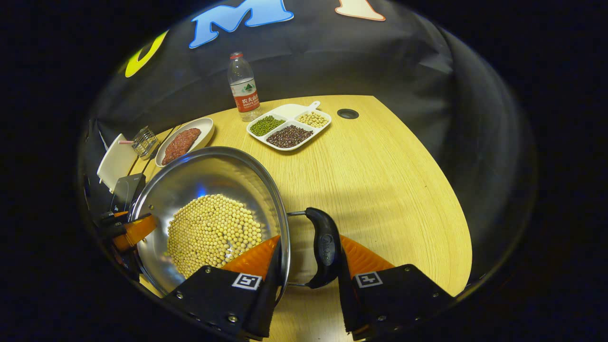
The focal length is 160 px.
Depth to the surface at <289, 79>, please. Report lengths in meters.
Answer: 0.388 m
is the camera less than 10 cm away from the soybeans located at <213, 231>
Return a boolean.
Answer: false
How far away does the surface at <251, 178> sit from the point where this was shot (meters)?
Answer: 0.180 m
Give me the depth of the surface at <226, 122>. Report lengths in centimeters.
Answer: 38.9 cm
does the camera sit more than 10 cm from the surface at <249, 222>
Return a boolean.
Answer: true
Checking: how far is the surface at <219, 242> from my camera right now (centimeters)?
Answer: 16.1 cm
